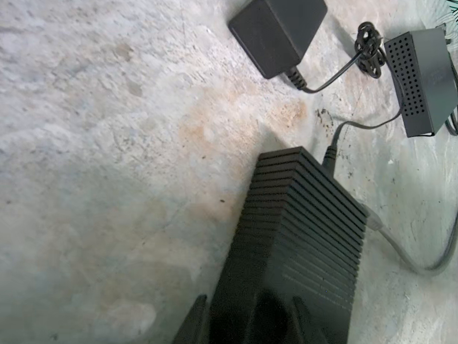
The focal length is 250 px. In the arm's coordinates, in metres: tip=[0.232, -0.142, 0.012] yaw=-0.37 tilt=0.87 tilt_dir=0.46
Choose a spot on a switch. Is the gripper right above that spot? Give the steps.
Switch: at (300, 229)
Going straight down, the gripper lands at: (243, 310)
Error right in the image ≈ 0.024 m
Error up in the image ≈ 0.026 m
Image right, in the arm's axes = (cos(yaw), sin(yaw)) = (cos(-0.37), sin(-0.37)) = (0.932, -0.362)
Image up, in the arm's axes = (-sin(yaw), cos(yaw)) = (0.362, 0.932)
Move = error right × image right + error up × image up = 0.024 × (0.932, -0.362) + 0.026 × (0.362, 0.932) = (0.032, 0.016) m
Target = tip + move = (0.232, -0.142) + (0.032, 0.016) = (0.264, -0.126) m
Length of the move = √(0.032² + 0.016²) = 0.036 m
Lined up (within 0.02 m)? 0.036 ≥ 0.02, so no
